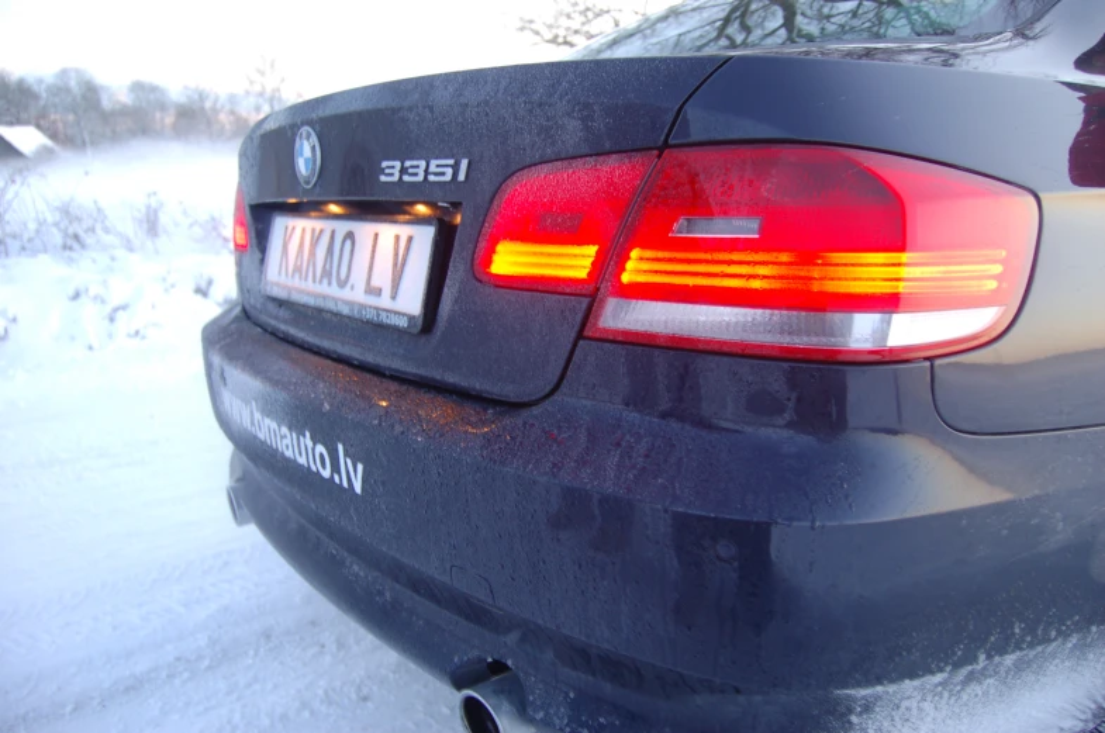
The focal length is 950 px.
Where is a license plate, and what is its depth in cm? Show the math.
Pixel: (352, 268)
Edges: (266, 253), (428, 279)
Apparent size = sqrt((428 - 266)^2 + (279 - 253)^2) = 164 px
Actual size ≈ 32.9 cm
Depth = focal length * actual size / apparent size = 950 * 32.9 / 164 = 190.6 cm
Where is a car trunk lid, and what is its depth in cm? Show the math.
Pixel: (459, 208)
Edges: (261, 322), (712, 56)
Apparent size = sqrt((712 - 261)^2 + (322 - 56)^2) = 524 px
Actual size ≈ 91.0 cm
Depth = focal length * actual size / apparent size = 950 * 91.0 / 524 = 165.0 cm
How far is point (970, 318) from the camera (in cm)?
137.8
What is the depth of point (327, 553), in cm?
201.0
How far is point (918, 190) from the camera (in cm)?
134.2
